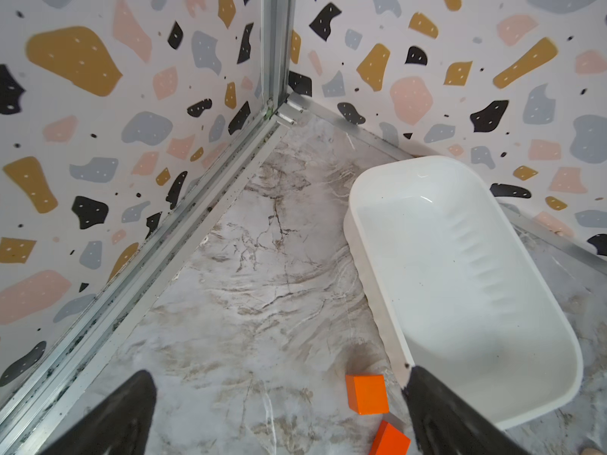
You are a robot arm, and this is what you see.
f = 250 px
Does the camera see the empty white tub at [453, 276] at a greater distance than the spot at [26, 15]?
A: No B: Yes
B
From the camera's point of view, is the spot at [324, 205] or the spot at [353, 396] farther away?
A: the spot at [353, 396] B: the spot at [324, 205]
B
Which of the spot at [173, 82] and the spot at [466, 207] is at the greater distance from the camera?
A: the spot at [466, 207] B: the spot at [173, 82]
A
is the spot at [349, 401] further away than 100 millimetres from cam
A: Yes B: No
A
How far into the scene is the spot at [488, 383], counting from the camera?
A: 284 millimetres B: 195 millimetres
A
